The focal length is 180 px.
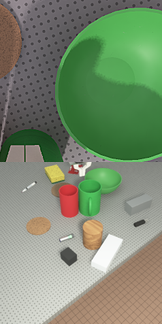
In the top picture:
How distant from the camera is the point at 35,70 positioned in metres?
0.218

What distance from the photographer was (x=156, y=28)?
21.4 centimetres

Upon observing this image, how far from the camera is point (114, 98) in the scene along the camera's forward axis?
0.814 ft

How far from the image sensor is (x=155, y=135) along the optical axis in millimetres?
233

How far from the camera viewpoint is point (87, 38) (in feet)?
0.662
